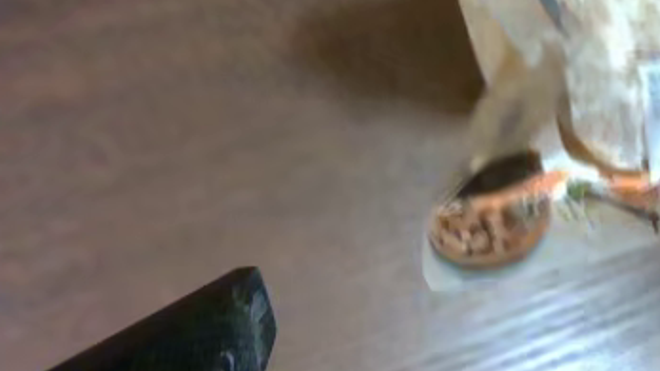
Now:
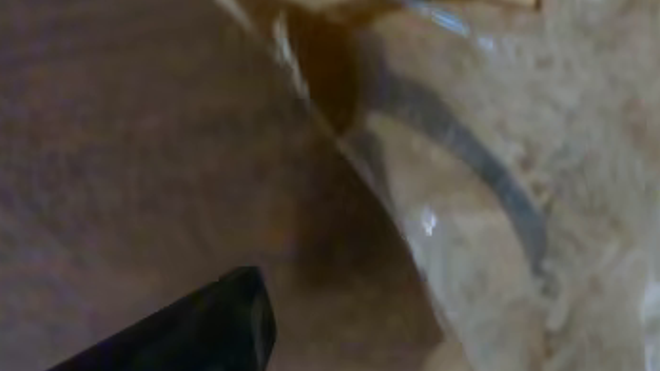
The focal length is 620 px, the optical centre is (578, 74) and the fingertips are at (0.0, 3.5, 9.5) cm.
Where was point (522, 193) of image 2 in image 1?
out of view
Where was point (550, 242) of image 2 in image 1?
[564, 21]
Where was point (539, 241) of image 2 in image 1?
[558, 19]
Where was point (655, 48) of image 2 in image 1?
out of view
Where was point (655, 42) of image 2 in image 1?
out of view
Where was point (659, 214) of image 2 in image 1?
[620, 12]
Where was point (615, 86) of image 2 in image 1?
out of view
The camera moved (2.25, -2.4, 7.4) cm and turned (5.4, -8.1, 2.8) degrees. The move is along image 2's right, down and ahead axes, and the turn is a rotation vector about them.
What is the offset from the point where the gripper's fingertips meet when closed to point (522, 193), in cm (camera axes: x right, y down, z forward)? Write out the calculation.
Match in image 1: out of view, so can't triangulate
Depth by eye ≈ 9.2 cm
Right of the camera = (x - centre x) × depth / focal length = (522 - 578) × 9.2 / 620 = -0.8 cm
Down from the camera = (y - centre y) × depth / focal length = (193 - 74) × 9.2 / 620 = 1.8 cm
Offset = (right, down, depth) - fingertips = (-0.8, 1.8, 9.2) - (0.0, 3.5, 9.5) = (-0.8, -1.7, -0.3) cm
Between the fingers? maybe
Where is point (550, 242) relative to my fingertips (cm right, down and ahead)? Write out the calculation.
Match in image 1: (564, 21)
Lens distortion: small
Without the rotation = (564, 21) rotated by (-5.4, 8.1, -2.8) degrees = (651, 78)
Shift in y = 78 - 242 = -164 px
Pixels from centre = 78 - 74 = 4 px
Depth = (focal length × move down - pixels from centre × move ahead) / shift = (620 × (-2.4) - 4 × 7.4) / (-164) = (-1488 - 29.6) / (-164) = -1517.6 / (-164) = 9.3 cm
Right of the camera = (x - centre x) × depth / focal length = (550 - 578) × 9.3 / 620 = -0.4 cm
Down from the camera = (y - centre y) × depth / focal length = (242 - 74) × 9.3 / 620 = 2.5 cm
Offset = (right, down, depth) - fingertips = (-0.4, 2.5, 9.3) - (0.0, 3.5, 9.5) = (-0.4, -1.0, -0.2) cm
Between the fingers? yes
